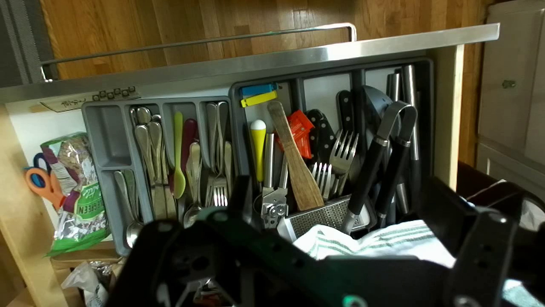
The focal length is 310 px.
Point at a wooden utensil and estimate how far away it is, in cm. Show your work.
Pixel: (307, 193)
Edges: (279, 102), (311, 208)
Size in the image = sqrt((311 - 279)**2 + (208 - 102)**2) = 111 px
True size ~ 19.8 cm
Distance from the camera = focal length * true size / size in the image = 310 * 19.8 / 111 = 55.3 cm
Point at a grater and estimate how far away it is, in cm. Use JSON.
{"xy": [326, 215], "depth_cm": 57.2}
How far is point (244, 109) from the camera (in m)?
0.549
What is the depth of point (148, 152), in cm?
56.2
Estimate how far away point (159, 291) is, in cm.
8.1
